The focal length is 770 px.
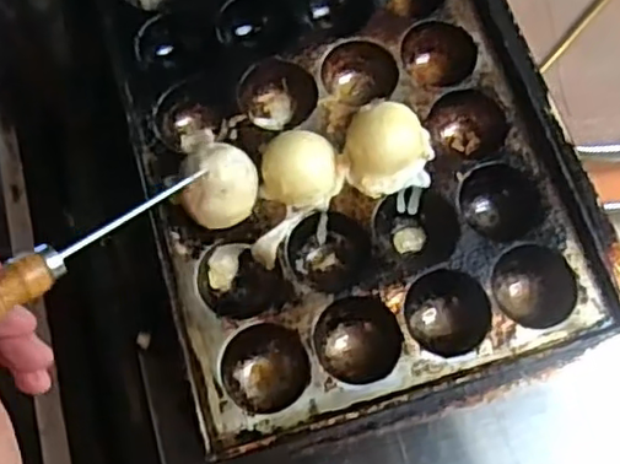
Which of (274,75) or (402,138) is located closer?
(402,138)

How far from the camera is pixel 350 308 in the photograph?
379 mm

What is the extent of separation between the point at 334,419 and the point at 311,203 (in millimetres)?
101

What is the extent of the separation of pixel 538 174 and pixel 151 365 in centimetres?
21.0

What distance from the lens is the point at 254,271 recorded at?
1.248 feet

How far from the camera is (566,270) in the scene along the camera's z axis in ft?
1.22

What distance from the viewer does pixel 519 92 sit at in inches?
15.49

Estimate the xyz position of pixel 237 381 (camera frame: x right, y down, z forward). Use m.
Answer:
(-0.034, 0.070, 0.365)

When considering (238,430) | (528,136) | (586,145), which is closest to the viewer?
(238,430)

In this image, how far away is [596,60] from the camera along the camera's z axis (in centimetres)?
61.8

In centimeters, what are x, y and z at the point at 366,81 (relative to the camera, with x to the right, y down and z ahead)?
(3.1, -8.3, 41.7)

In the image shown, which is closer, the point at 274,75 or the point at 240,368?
the point at 240,368

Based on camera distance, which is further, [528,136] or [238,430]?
[528,136]

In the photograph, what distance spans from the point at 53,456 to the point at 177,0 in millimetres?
308

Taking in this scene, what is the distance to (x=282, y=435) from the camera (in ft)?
1.10

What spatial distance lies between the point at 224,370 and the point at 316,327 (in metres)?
0.05

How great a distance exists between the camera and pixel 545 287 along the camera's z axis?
37.9 cm

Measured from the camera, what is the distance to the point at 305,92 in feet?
1.36

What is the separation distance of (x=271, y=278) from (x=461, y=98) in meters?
0.14

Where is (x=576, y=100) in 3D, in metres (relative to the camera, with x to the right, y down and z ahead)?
(0.214, -0.106, 0.609)

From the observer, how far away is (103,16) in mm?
406

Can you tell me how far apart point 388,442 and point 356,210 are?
4.31 inches

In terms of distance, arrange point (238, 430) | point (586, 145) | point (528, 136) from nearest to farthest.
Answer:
point (238, 430)
point (528, 136)
point (586, 145)
